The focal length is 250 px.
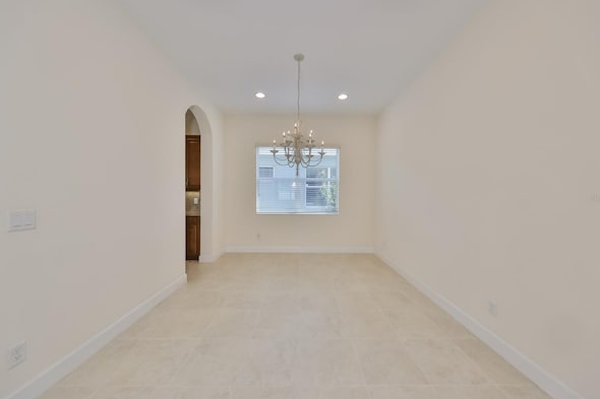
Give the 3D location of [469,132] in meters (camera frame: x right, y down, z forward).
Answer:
(1.63, -0.65, 2.43)

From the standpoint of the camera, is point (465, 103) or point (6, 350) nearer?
point (6, 350)

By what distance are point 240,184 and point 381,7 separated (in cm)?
409

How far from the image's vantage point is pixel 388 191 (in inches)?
183

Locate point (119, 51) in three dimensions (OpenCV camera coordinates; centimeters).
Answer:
(-162, -133, 228)

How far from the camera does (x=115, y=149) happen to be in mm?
2246

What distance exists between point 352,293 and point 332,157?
10.2 feet

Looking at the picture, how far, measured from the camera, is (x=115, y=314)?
2279 mm

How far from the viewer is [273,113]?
17.3 feet

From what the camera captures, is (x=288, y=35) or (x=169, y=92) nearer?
(x=288, y=35)

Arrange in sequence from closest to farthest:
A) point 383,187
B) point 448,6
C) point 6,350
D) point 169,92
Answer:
point 6,350 < point 448,6 < point 169,92 < point 383,187

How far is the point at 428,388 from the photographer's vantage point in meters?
1.69

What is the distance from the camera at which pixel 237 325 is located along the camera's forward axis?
250 cm

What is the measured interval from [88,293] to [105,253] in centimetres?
33

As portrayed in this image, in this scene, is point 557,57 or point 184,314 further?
point 184,314

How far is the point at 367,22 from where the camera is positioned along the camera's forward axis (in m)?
2.44

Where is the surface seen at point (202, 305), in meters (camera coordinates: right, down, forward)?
(-1.13, 1.23, 2.96)

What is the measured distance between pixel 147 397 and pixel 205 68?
3456 millimetres

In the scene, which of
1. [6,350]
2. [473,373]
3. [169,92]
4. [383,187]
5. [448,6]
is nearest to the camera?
[6,350]

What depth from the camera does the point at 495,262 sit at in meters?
2.10

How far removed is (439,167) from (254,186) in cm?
367

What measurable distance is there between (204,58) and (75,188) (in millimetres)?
2109

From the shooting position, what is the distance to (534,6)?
69.0 inches
